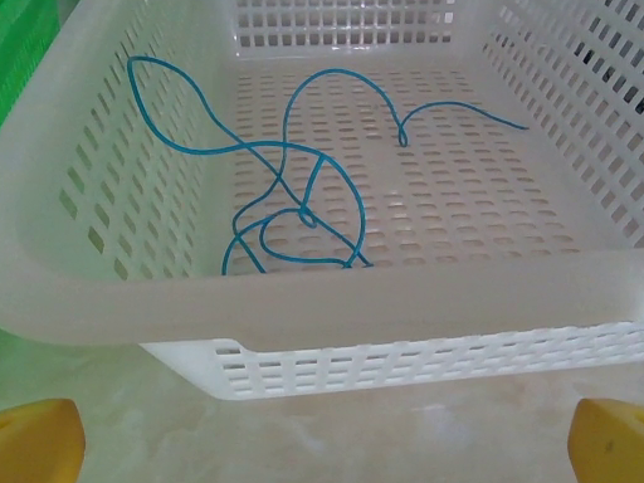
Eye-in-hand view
How far is the surface at column 233, row 281 from me, looking through this camera? 9.3 centimeters
Please tell me the depth of the surface at column 550, row 416 as seen from the camera. 18.5 centimeters
Taking depth into account, what's the distance between the surface at column 374, row 19 and the surface at column 401, row 13? 2.1 centimeters
Determine the distance from the surface at column 77, row 341 to the surface at column 460, row 125. 28.3 centimeters
Tell which is farther away: the surface at column 401, row 13 or the surface at column 460, row 125. the surface at column 401, row 13
How much distance separates the camera from the surface at column 561, row 54? 28.7 centimeters
Work out how far the surface at column 374, row 19 is from the camera's viewpoint. 37.1 centimeters
Guess how far the surface at column 77, row 341 is from the lens. 8.8 centimeters
